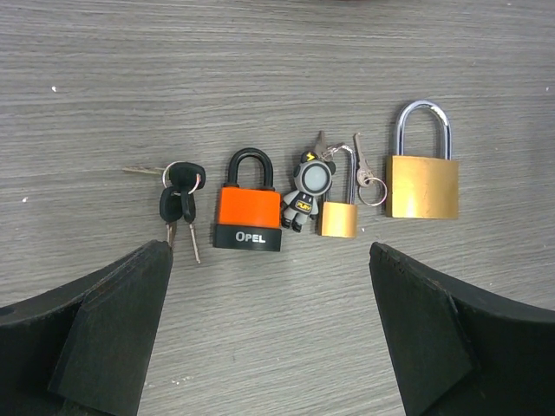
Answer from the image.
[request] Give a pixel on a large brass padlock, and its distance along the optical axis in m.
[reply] <422, 184>, 0.274 m
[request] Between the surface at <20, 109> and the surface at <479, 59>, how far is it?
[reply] 0.371 m
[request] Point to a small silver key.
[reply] <362, 162>
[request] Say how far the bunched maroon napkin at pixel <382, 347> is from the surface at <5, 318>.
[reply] No bunched maroon napkin visible
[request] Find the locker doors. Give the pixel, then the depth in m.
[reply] Not found
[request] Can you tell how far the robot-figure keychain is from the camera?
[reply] 0.244 m
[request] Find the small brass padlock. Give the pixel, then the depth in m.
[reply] <337, 217>, 0.256 m
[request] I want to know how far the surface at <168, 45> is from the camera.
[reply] 0.235 m
